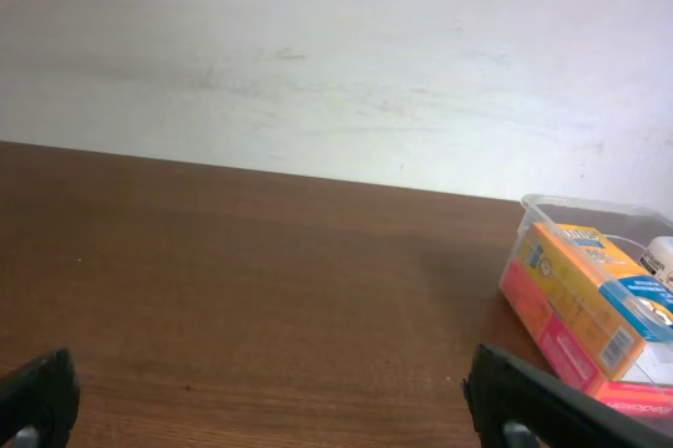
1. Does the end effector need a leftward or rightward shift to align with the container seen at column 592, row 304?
I'd say right.
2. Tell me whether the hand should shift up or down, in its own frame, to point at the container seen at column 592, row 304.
Move the gripper down.
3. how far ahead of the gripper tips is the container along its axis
Close to 6.7in.
